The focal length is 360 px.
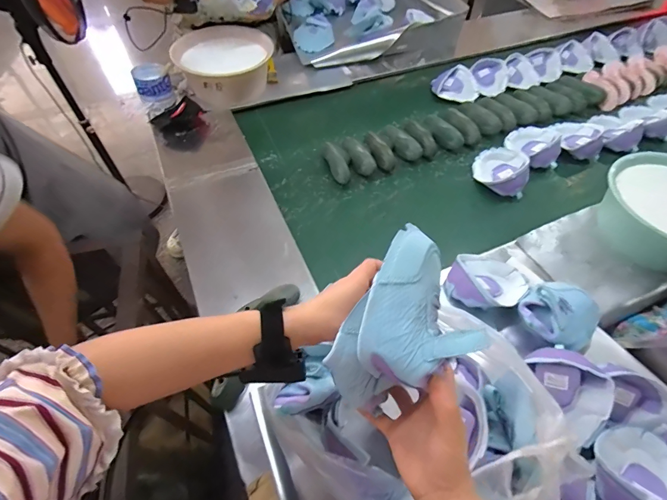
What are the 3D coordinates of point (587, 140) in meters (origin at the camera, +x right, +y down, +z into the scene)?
(0.752, -0.323, 1.067)

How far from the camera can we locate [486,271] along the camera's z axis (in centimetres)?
78.9

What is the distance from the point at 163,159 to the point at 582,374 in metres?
1.09

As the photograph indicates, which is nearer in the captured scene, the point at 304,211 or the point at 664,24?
the point at 304,211

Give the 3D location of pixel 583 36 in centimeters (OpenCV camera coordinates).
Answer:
(100.7, -86.3, 145.4)

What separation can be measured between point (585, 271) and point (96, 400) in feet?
3.04

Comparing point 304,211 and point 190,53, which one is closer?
point 304,211

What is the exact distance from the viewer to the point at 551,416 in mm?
490

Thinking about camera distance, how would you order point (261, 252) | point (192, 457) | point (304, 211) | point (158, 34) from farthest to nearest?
point (158, 34), point (192, 457), point (304, 211), point (261, 252)

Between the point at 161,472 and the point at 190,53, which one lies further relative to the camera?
the point at 190,53

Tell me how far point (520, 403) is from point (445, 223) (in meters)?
0.50

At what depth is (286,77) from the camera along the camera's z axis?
1.27m

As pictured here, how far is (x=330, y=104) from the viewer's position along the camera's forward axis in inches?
48.80

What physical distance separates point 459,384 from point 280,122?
0.96 m

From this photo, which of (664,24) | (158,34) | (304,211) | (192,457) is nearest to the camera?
(304,211)

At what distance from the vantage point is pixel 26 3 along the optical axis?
1.06 meters

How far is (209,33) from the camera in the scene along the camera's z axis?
1209 mm

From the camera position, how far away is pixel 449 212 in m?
0.93

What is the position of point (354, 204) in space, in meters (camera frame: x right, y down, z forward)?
(0.056, -0.121, 0.958)

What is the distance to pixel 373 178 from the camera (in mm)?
1022

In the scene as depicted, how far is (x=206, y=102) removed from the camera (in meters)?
1.12

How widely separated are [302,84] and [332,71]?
0.388 ft

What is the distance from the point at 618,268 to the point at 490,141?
509mm
